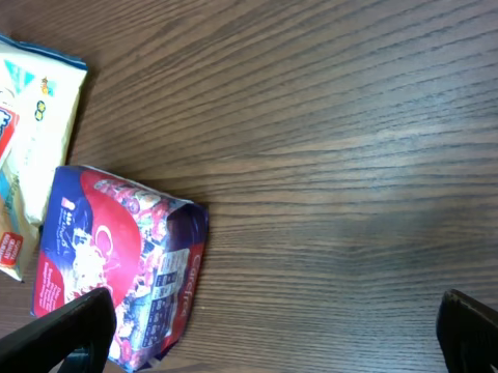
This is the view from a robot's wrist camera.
Query: Which way is the bag seen at [18, 99] from the hand, and how far along each of the hand's axes?
A: 24.0 centimetres left, 1.4 centimetres up and 24.2 centimetres forward
B: 24.0 centimetres right, 1.4 centimetres up and 24.2 centimetres forward
Result: A
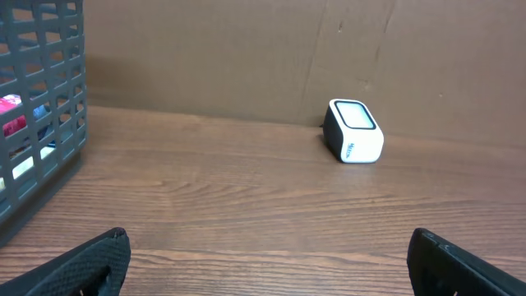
Query: Which way is the grey basket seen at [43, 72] from the hand, and how far along each of the hand's axes?
A: 23.3 centimetres right, 2.1 centimetres down and 21.5 centimetres forward
B: 23.3 centimetres left, 2.1 centimetres down and 21.5 centimetres forward
C: 23.3 centimetres left, 2.1 centimetres up and 21.5 centimetres forward
D: 23.3 centimetres right, 2.1 centimetres up and 21.5 centimetres forward
Result: C
